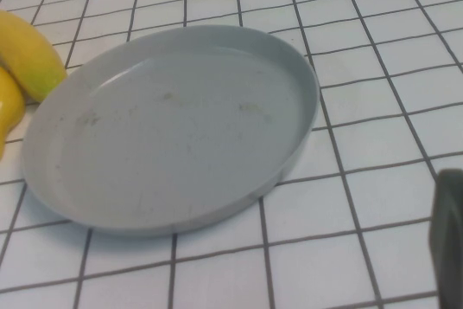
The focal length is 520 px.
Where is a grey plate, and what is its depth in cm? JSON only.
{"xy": [179, 126], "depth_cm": 35.0}
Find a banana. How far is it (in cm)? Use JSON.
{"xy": [29, 57], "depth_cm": 38.8}
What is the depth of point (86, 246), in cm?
28.8
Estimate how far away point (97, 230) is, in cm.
28.2
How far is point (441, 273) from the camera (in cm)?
11.1
